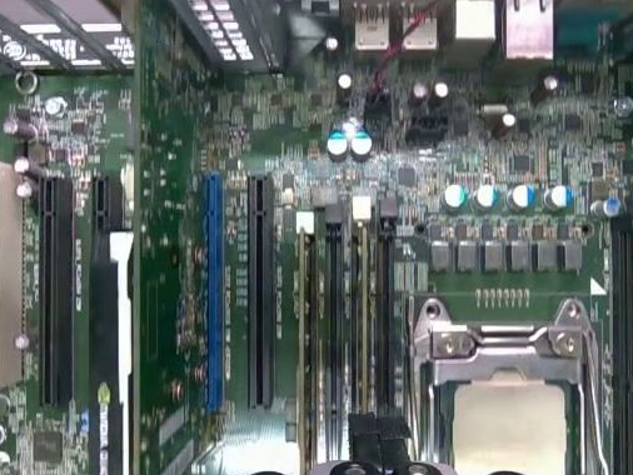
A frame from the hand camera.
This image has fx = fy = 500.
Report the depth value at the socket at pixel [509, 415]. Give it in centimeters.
I'd estimate 18.4cm.
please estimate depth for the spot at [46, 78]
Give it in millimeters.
207mm, roughly.
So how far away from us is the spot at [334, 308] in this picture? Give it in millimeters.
About 195mm.
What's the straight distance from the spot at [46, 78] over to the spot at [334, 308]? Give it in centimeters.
Close to 14.9cm.
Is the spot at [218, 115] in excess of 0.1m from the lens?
Yes.
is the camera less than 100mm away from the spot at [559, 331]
No.
